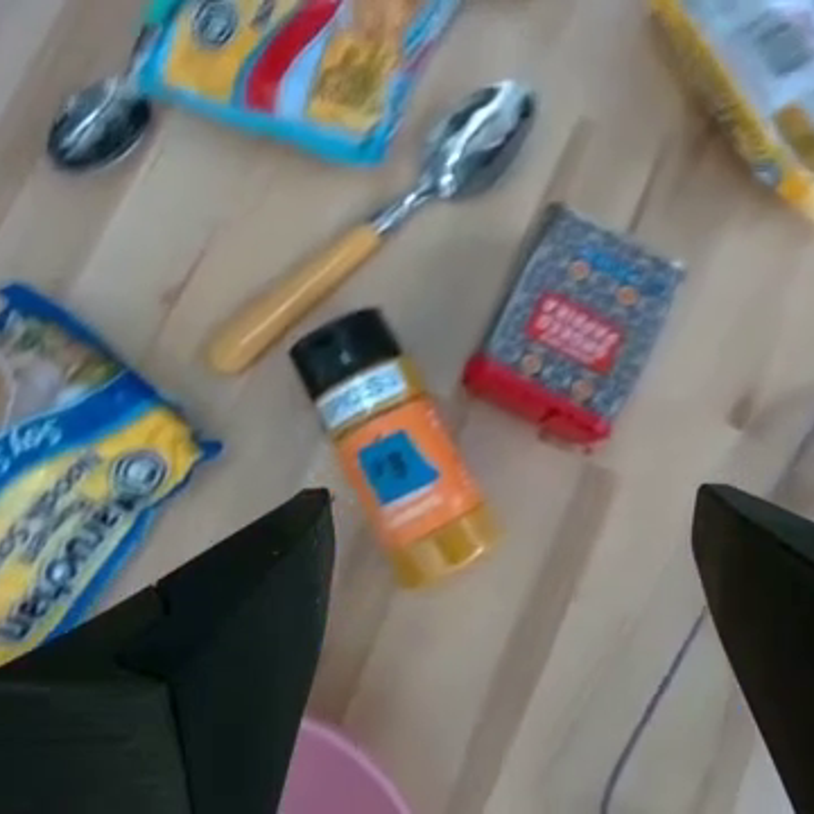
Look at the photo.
Would shoving the small patterned box @ x=552, y=369 leftward bring it closer to the middle of the picture? Yes.
Suppose the black lid is slid to the right in the camera's view while the gripper stays still. Relative to the gripper, is the black lid moving toward it or away from it? Toward it.
